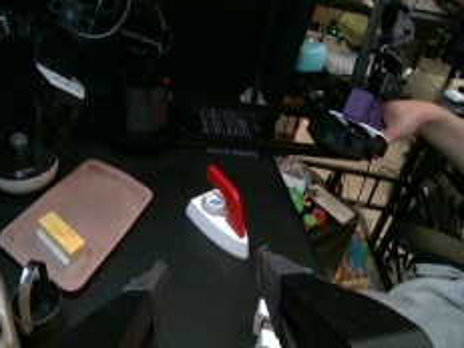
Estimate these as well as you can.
How much length does the small pale yellow block have?
[1] 3.5 centimeters [2] 13.8 centimeters [3] 7.0 centimeters
3

How far away does the small pale yellow block sit from the point where this was shot?
[1] 87.5 centimeters [2] 43.0 centimeters
2

